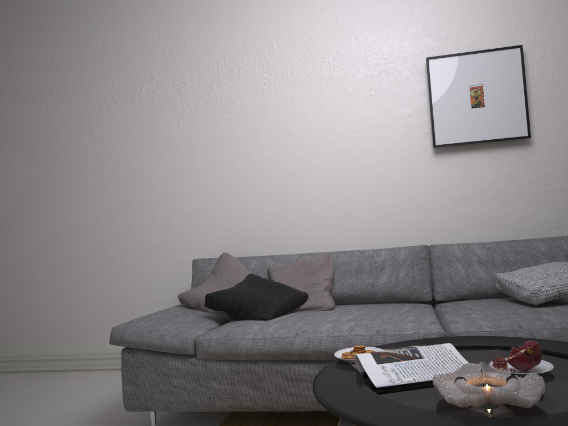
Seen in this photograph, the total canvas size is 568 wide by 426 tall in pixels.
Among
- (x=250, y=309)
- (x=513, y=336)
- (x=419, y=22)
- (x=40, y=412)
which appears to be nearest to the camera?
(x=513, y=336)

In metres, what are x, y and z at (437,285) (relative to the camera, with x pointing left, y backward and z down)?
(-0.76, -2.79, 0.41)

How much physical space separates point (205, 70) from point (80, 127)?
1043 millimetres

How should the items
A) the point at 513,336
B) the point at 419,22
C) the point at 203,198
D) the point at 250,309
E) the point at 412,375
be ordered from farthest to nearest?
the point at 203,198 > the point at 419,22 > the point at 250,309 > the point at 513,336 > the point at 412,375

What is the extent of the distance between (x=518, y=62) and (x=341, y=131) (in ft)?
3.78

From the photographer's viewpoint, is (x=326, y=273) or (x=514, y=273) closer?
(x=514, y=273)

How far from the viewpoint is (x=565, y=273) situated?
2329 millimetres

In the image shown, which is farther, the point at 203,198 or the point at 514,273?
the point at 203,198

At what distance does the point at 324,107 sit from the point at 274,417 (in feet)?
6.40

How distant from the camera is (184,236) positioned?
3455mm

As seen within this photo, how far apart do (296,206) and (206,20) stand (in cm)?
147

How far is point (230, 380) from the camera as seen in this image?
7.11 feet

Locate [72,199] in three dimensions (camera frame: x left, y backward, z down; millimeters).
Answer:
(1703, -3627, -100)

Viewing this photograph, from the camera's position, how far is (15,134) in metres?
3.73

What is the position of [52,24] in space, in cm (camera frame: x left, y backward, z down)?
(189, -370, -142)

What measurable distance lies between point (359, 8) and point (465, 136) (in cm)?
111

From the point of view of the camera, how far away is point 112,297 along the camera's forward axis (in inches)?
140

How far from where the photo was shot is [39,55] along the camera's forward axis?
3713 millimetres

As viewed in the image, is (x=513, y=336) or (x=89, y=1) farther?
(x=89, y=1)

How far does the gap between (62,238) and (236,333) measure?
2081 millimetres

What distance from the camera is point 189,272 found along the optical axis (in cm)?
344

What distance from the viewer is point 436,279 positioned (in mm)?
2797

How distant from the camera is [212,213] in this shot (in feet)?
11.2
